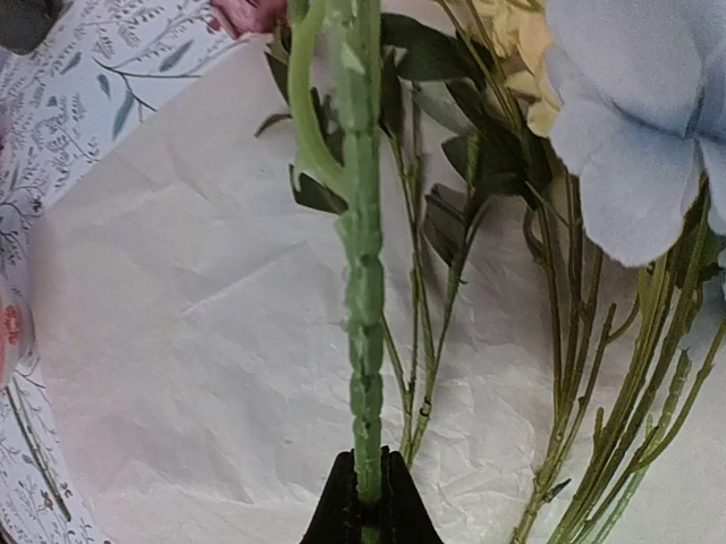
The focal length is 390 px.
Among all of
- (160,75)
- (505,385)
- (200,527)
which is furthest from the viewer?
(160,75)

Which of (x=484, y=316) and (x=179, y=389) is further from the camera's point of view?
(x=179, y=389)

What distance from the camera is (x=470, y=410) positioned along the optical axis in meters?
0.152

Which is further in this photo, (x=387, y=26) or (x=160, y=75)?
(x=160, y=75)

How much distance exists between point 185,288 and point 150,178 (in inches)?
2.87

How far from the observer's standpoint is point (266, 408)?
17.0 cm

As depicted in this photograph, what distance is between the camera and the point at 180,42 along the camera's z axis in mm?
210

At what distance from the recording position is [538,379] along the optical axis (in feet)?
0.482

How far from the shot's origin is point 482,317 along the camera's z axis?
15.5 centimetres

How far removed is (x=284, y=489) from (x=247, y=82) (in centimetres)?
21.3

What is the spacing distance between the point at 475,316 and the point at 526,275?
2.8cm

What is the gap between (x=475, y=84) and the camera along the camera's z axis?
0.154 metres

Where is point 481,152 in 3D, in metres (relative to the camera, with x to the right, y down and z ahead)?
(0.044, -0.045, 0.138)

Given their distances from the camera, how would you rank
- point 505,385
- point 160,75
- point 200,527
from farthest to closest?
point 160,75 > point 200,527 > point 505,385

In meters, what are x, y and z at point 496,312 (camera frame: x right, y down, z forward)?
(0.054, 0.017, 0.153)

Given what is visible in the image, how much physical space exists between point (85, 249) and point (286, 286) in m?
0.152

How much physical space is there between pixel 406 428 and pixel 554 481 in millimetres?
72

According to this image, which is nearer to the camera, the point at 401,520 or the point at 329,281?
the point at 401,520

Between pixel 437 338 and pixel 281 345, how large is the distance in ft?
0.229

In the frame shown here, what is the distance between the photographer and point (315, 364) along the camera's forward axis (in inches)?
6.62

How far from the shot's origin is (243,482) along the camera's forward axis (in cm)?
16.7

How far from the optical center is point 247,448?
0.553 feet

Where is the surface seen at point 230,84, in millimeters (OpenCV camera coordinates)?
(-76, -105, 193)
